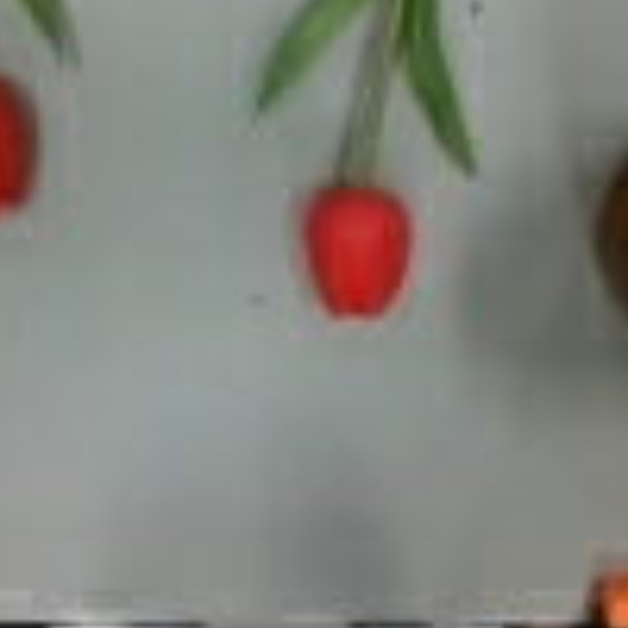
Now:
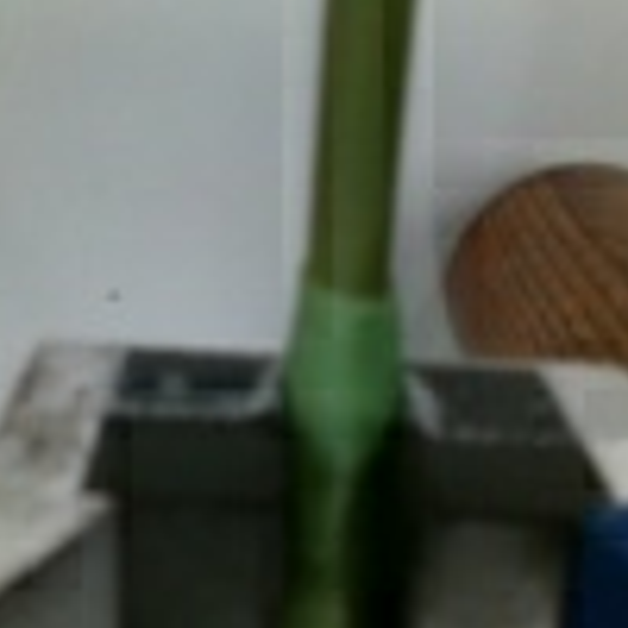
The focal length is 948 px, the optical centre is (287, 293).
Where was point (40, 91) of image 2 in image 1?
[166, 106]
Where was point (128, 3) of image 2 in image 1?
[244, 4]
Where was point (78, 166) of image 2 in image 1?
[209, 176]
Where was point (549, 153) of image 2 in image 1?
out of view
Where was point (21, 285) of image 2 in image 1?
[165, 303]
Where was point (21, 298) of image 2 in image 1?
[166, 316]
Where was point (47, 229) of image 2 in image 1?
[184, 243]
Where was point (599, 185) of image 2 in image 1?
out of view
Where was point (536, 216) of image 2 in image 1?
out of view
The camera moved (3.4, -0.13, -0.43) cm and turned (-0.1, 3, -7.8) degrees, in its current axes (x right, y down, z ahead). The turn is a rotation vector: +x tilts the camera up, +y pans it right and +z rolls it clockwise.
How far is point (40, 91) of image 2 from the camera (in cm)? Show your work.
In image 1: (166, 106)
Lens distortion: small
Without the rotation = (166, 106) rotated by (0.1, -3, 7.8) degrees = (142, 85)
Parallax in x = 142 - 40 = 102 px
Pixels from centre = 142 - 287 = -145 px
Depth = (focal length * move right - pixels from centre * move ahead) / parallax = (948 * 3.4 - (-145) * (-0.43)) / 102 = (3223.2 - 62.35) / 102 = 3160.85 / 102 = 31.0 cm
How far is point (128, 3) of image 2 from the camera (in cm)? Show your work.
In image 1: (244, 4)
Lens distortion: small
Without the rotation = (244, 4) rotated by (0.1, -3, 7.8) degrees = (234, -5)
Parallax in x = 234 - 128 = 106 px
Pixels from centre = 234 - 287 = -53 px
Depth = (focal length * move right - pixels from centre * move ahead) / parallax = (948 * 3.4 - (-53) * (-0.43)) / 106 = (3223.2 - 22.79) / 106 = 3200.41 / 106 = 30.2 cm
